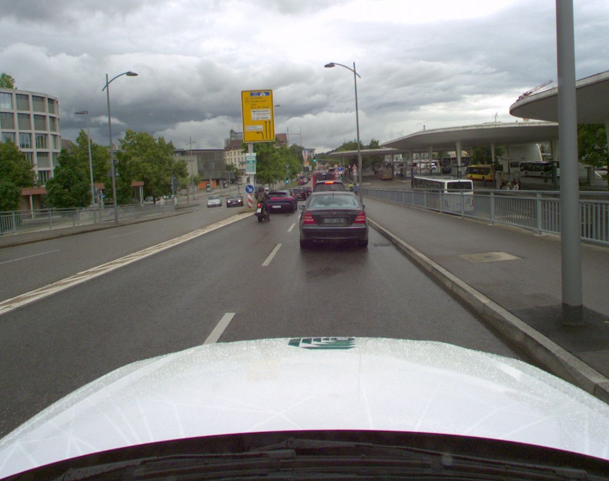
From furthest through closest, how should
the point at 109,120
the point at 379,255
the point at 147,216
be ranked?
the point at 147,216 > the point at 109,120 > the point at 379,255

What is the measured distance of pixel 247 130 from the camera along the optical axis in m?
28.6

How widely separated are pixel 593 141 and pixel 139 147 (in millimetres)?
55447

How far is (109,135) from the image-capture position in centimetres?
2299

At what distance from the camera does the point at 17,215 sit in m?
18.3

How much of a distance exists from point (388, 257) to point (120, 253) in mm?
6825

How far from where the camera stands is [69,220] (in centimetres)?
2212

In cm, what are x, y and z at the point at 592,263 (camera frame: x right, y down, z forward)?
(423, 32, 590)

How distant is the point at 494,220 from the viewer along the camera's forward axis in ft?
37.1

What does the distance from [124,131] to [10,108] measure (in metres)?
35.7

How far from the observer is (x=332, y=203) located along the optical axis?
9.89 metres

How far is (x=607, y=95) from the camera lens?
14832 millimetres

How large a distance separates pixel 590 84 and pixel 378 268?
496 inches

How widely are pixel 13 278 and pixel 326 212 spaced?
627cm

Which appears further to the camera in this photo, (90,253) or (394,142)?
(394,142)

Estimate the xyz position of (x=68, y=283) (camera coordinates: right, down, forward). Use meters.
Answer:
(-3.87, 0.67, 6.95)

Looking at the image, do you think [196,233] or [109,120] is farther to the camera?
[109,120]

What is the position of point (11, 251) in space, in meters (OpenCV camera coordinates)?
(-9.20, 0.26, 13.22)

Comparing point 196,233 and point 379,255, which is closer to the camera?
point 379,255

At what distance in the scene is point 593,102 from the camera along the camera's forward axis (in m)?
16.1

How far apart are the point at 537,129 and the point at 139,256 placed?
37.7 metres

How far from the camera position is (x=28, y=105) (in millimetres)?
76370

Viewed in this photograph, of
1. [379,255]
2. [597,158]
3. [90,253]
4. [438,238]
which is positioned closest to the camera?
[379,255]
